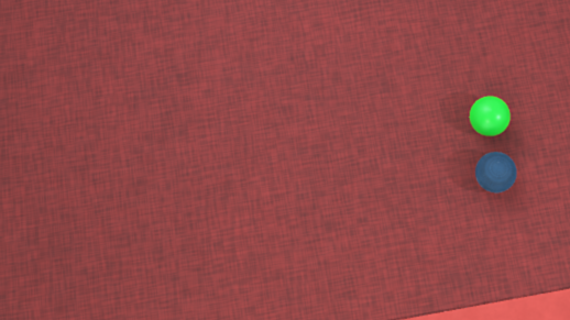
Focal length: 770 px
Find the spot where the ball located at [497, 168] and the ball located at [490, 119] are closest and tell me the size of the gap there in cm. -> 2 cm
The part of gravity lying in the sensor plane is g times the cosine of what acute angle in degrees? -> 76°
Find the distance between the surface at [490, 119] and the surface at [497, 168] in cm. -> 5 cm
